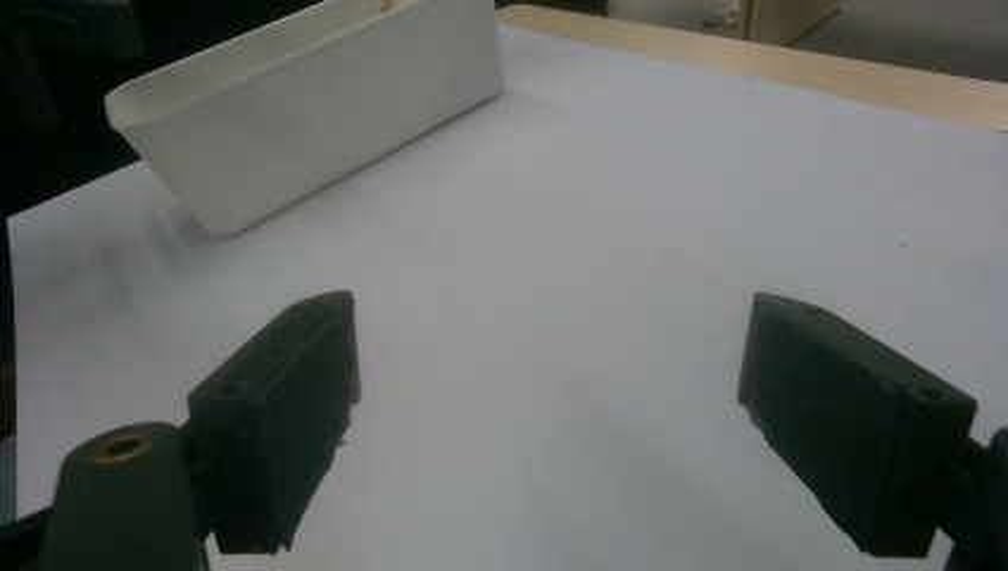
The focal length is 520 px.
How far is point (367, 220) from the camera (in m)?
0.345
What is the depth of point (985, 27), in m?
1.632
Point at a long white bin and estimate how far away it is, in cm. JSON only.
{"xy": [274, 113], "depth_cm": 33.7}
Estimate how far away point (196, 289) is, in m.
0.330
